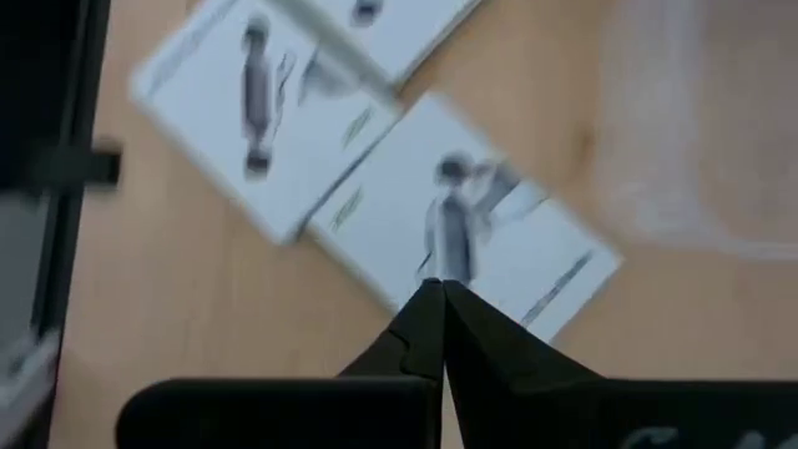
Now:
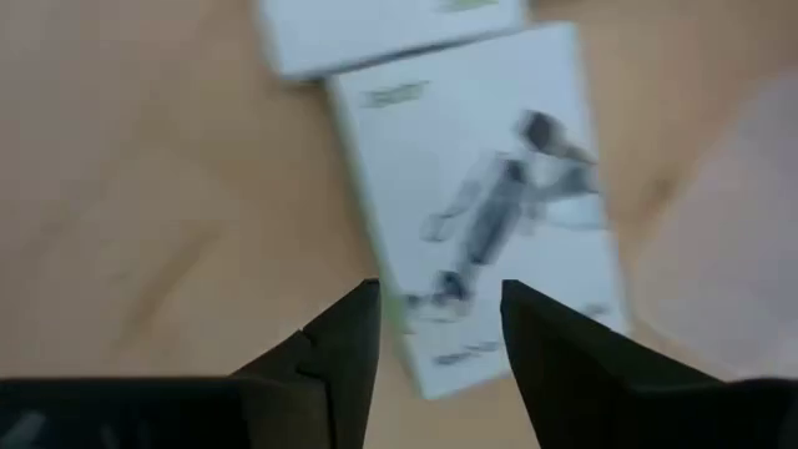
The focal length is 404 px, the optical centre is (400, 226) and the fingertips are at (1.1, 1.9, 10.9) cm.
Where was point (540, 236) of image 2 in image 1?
[500, 236]
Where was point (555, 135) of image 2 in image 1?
[466, 163]
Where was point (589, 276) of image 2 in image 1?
[559, 239]
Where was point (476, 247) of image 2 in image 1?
[462, 270]
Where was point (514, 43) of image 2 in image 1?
[401, 129]
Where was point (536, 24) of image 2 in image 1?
[409, 107]
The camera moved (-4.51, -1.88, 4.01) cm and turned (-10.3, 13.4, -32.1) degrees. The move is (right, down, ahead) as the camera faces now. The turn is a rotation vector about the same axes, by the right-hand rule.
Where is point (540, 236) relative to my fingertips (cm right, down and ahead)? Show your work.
Same point in image 1: (500, 236)
Lens distortion: small
With the camera's turn undone = (500, 236) rotated by (10.3, -13.4, 32.1) degrees = (408, 192)
Shift in x = 408 - 540 = -132 px
Pixels from centre = 408 - 400 = 8 px
Depth = (focal length * move right - pixels from centre * move ahead) / shift = (404 * (-4.51) - 8 * 4.01) / (-132) = (-1822.04 - 32.08) / (-132) = -1854.12 / (-132) = 14.0 cm
Right of the camera = (x - centre x) * depth / focal length = (540 - 400) * 14.0 / 404 = 4.9 cm
Down from the camera = (y - centre y) * depth / focal length = (236 - 226) * 14.0 / 404 = 0.3 cm
Offset = (right, down, depth) - fingertips = (4.9, 0.3, 14.0) - (1.1, 1.9, 10.9) = (3.8, -1.6, 3.1) cm
Would closing now pinch that exact spot? no
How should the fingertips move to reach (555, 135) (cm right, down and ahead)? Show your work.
Same point in image 1: (466, 163)
Lens distortion: small
With the camera's turn undone = (466, 163) rotated by (10.3, -13.4, 32.1) degrees = (420, 112)
Shift in x = 420 - 555 = -135 px
Pixels from centre = 420 - 400 = 20 px
Depth = (focal length * move right - pixels from centre * move ahead) / shift = (404 * (-4.51) - 20 * 4.01) / (-135) = (-1822.04 - 80.2) / (-135) = -1902.24 / (-135) = 14.1 cm
Right of the camera = (x - centre x) * depth / focal length = (555 - 400) * 14.1 / 404 = 5.4 cm
Down from the camera = (y - centre y) * depth / focal length = (135 - 226) * 14.1 / 404 = -3.2 cm
Offset = (right, down, depth) - fingertips = (5.4, -3.2, 14.1) - (1.1, 1.9, 10.9) = (4.3, -5.1, 3.2) cm
Would closing now pinch that exact spot? no
